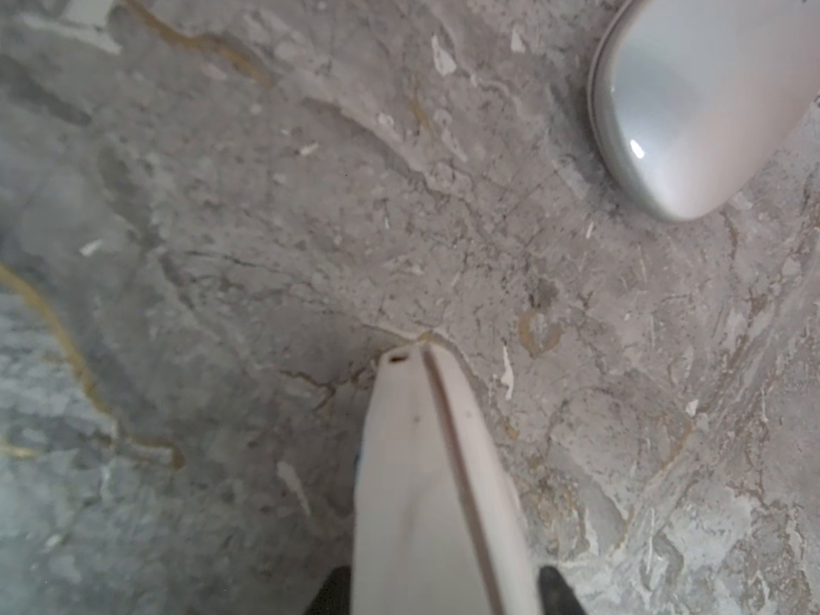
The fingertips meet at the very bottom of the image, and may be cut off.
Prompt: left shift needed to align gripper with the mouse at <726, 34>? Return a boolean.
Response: false

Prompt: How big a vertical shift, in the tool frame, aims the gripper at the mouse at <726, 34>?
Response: up: 4 inches

